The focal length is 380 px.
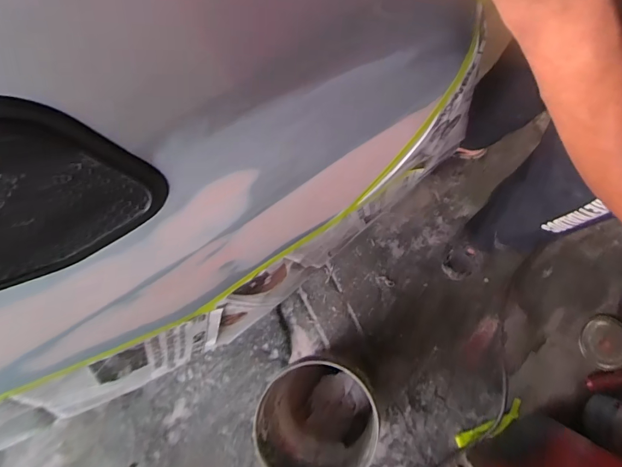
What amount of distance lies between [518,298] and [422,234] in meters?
0.349

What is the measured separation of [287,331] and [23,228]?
970 millimetres

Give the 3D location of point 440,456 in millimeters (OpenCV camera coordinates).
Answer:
(389, 659, 1111)

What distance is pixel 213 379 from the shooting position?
1227 millimetres

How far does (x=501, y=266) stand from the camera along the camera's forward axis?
1.111 metres

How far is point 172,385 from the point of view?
4.065 ft

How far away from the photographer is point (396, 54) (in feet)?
1.161

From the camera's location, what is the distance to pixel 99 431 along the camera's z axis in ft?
4.157

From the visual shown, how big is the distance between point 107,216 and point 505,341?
1.087m

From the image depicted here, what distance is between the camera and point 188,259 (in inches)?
18.40

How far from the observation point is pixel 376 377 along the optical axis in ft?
3.540

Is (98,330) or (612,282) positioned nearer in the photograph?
(98,330)

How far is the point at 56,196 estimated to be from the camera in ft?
0.982

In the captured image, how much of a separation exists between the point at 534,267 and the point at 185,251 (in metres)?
1.072

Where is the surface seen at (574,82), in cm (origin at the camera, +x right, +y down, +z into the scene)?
(17.4, -9.9, 22.4)

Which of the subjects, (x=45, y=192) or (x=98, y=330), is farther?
(x=98, y=330)

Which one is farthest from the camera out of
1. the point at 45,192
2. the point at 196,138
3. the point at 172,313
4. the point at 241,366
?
the point at 241,366

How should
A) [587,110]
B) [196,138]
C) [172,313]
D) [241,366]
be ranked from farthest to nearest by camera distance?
[241,366], [172,313], [196,138], [587,110]

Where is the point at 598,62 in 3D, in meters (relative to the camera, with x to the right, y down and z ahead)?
(0.176, -0.104, 0.204)

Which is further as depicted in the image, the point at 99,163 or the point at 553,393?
the point at 553,393

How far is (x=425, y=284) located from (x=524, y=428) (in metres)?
0.485

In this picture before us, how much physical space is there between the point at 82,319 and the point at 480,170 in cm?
119.3

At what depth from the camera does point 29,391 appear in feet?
1.848
